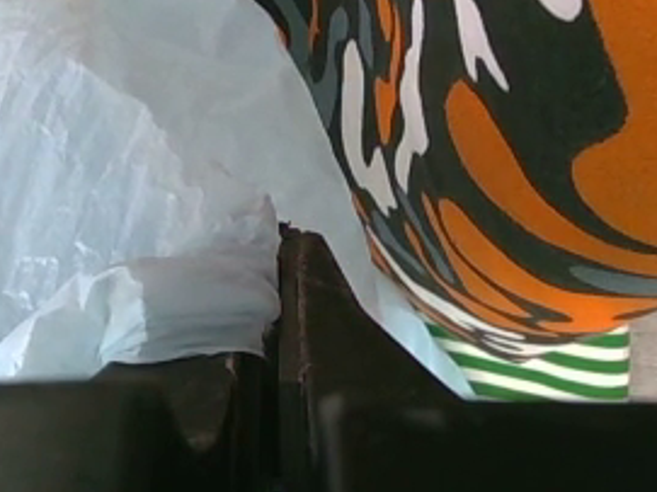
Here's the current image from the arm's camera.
- How far off is pixel column 117, row 100 from whoever took this picture?
1) 174 millimetres
2) 728 millimetres
3) 356 millimetres
- 1)
- Which is nearer to the camera, would you say: pixel column 187, row 226 or pixel column 616, row 182?
1) pixel column 616, row 182
2) pixel column 187, row 226
- 1)
- does the camera sit more than 200 millimetres from pixel column 604, row 253
1) Yes
2) No
- 2)
- Find the real distance, not the image one, between pixel column 117, row 100 and pixel column 52, row 393.
1) 36 millimetres
2) 73 millimetres
3) 18 millimetres
4) 145 millimetres
- 4)
- Quick one: depth of pixel column 52, row 393?
1) 36 millimetres
2) 21 millimetres
- 1)
- What is the Euclidean distance between pixel column 616, row 182 and pixel column 187, row 226?
1) 75 millimetres
2) 44 millimetres
3) 128 millimetres
4) 219 millimetres
- 1)
- Let me know the depth of pixel column 56, row 73.
1) 177 millimetres
2) 126 millimetres
- 1)
- Tell me the distance from the viewpoint to pixel column 183, row 35.
1) 205 millimetres
2) 326 millimetres
- 1)
